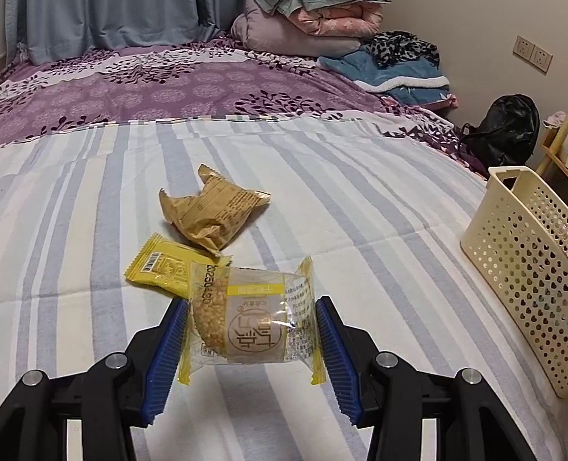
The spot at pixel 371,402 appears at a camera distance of 6.4 cm.
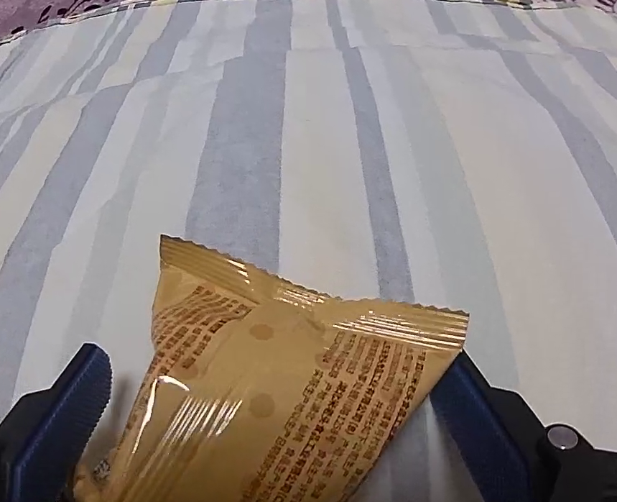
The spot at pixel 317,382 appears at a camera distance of 8.9 cm.
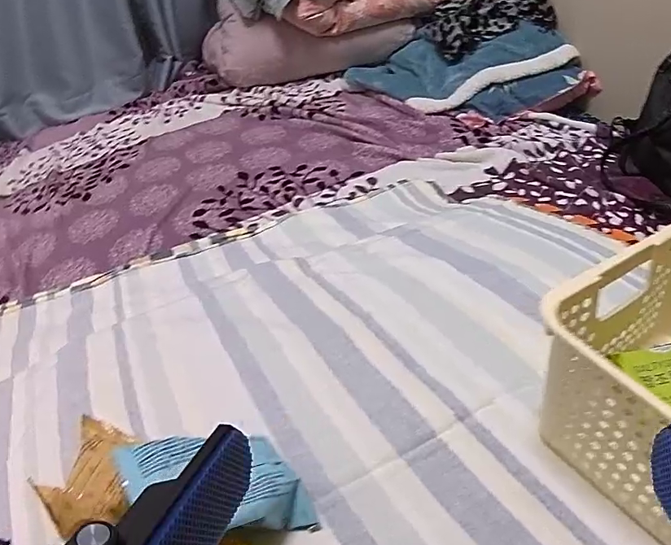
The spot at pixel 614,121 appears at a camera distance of 92.8 cm.
